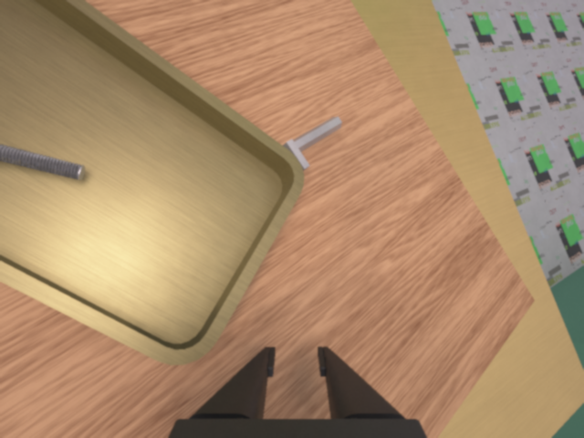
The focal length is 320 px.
Seen from the camera, of the point at [557, 398] and the point at [118, 164] the further one is the point at [557, 398].
The bolt @ [41, 162] and the tray @ [139, 187] are 0.042 metres apart.
Behind the tray @ [139, 187], at a greater camera distance, sits the hex key @ [312, 139], by 0.042 metres.
Of the point at [349, 286] and the point at [74, 184], the one nearer the lens is the point at [74, 184].
The camera sees the point at [411, 33] at a depth of 0.289 metres.
